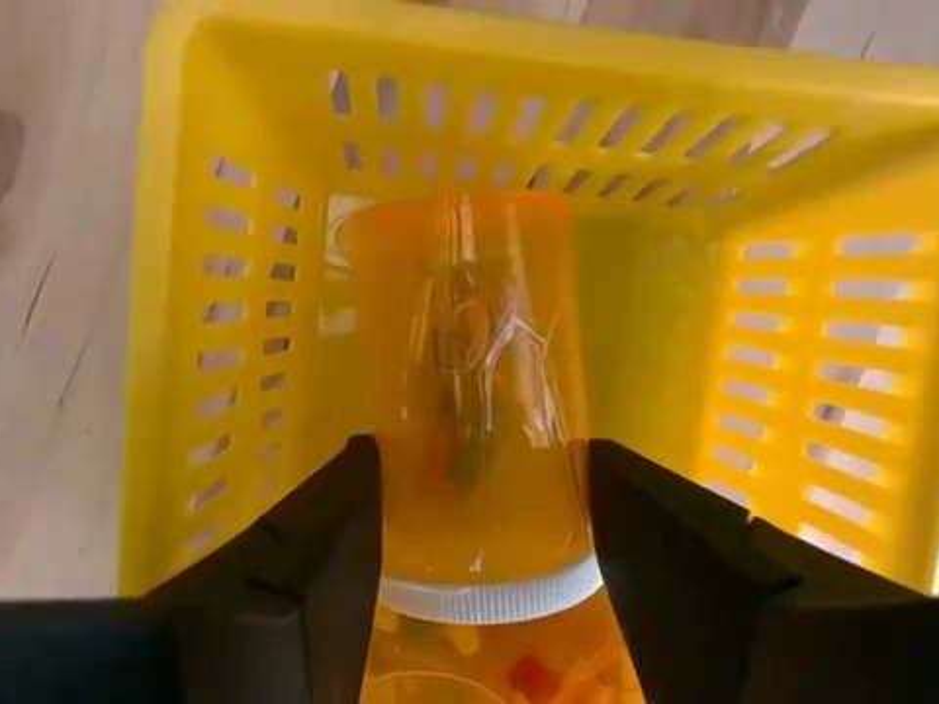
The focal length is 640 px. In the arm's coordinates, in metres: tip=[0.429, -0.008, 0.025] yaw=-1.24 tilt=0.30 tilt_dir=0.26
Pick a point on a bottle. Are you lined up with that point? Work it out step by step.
Bottle: at (480, 423)
Going straight down, the gripper lands at: (495, 461)
Gap right in the picture: about -0.004 m
Gap up in the picture: about 0.008 m
Picture right, in the arm's axes = (cos(yaw), sin(yaw)) = (cos(-1.24), sin(-1.24)) = (0.325, -0.946)
Picture up, in the arm's axes = (-sin(yaw), cos(yaw)) = (0.946, 0.325)
Move = gap right * picture right + gap up * picture up = -0.004 * (0.325, -0.946) + 0.008 * (0.946, 0.325) = (0.006, 0.006) m
Target = tip + move = (0.429, -0.008) + (0.006, 0.006) = (0.435, -0.002) m
Length of the move = sqrt(0.006^2 + 0.006^2) = 0.008 m
Lined up (within 0.02 m)? 0.008 < 0.02, so yes
